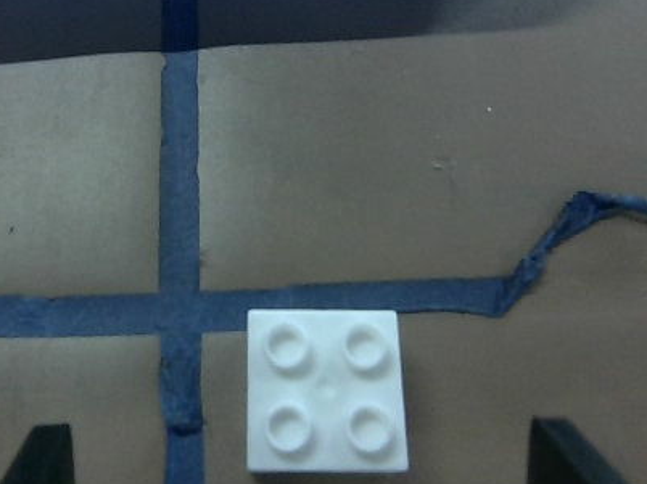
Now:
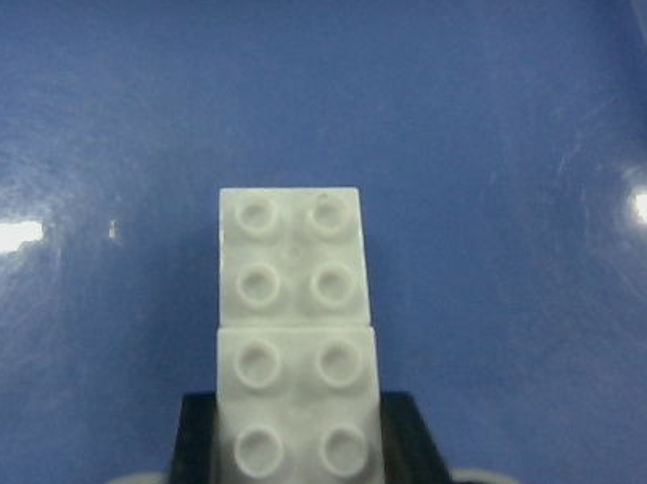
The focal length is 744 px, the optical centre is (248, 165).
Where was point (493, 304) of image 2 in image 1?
out of view
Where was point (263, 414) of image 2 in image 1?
moved
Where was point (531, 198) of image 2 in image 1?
out of view
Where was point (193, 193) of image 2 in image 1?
out of view
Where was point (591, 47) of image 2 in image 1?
out of view
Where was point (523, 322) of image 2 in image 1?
out of view
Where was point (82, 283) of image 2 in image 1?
out of view
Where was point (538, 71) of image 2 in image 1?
out of view
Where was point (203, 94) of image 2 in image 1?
out of view
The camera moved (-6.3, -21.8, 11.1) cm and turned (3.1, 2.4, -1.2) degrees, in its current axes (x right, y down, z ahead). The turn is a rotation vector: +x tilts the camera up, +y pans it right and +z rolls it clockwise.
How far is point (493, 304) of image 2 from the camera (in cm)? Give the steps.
Same point in image 1: out of view, so can't triangulate
Estimated depth ~ 17.9 cm
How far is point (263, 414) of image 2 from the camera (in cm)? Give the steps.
Same point in image 1: it moved, so can't triangulate
Estimated depth ~ 14.1 cm
